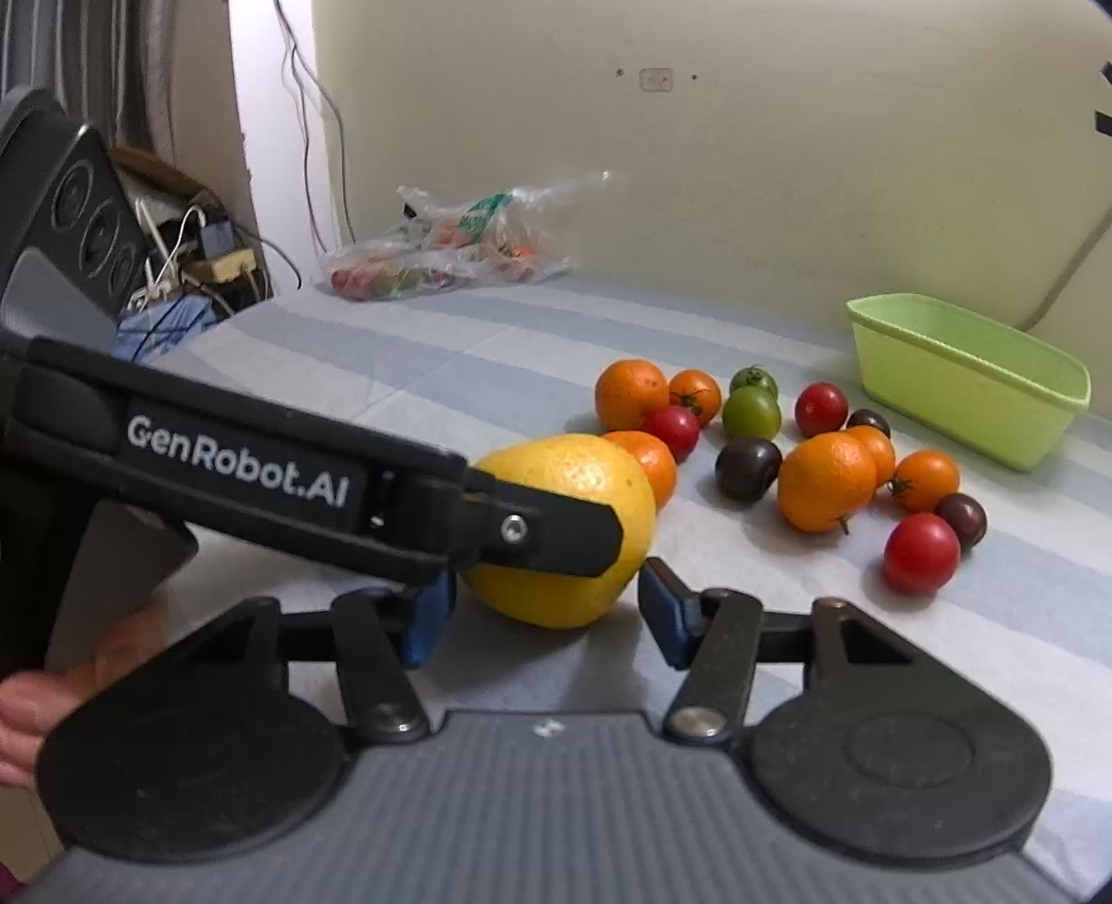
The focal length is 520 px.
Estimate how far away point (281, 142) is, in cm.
63.0
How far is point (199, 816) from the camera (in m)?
0.033
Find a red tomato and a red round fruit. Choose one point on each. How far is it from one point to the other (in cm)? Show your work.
Red tomato: at (673, 425), depth ≈ 23.1 cm
Red round fruit: at (921, 551), depth ≈ 14.4 cm
Offset across the image ≈ 8.6 cm
Depth offset = 23.1 - 14.4 = 8.7 cm
Total distance = √(offset across the image² + depth offset²) = √(8.6² + 8.7²) = 12.2 cm
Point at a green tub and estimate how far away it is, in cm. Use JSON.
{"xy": [959, 371], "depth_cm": 21.3}
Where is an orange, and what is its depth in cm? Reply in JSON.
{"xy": [828, 478], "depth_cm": 16.9}
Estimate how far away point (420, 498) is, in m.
0.073
